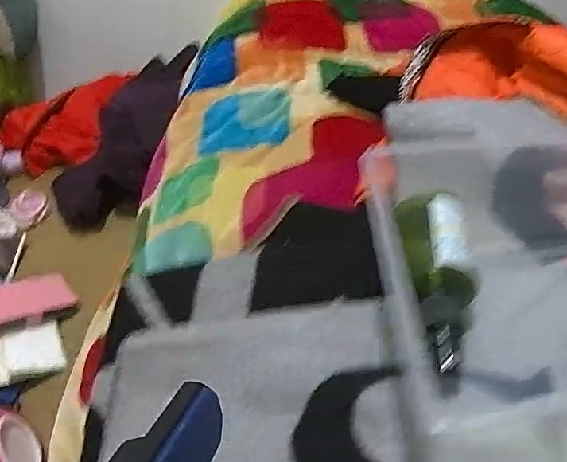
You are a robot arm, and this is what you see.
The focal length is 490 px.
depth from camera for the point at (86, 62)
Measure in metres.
Depth: 1.697 metres.

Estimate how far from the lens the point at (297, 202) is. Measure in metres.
0.465 metres, roughly.

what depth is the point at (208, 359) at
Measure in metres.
About 0.240 metres.

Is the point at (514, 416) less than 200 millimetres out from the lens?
Yes

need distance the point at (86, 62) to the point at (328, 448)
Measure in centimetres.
It comes to 185.0 centimetres.

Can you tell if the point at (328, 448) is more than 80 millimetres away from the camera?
Yes

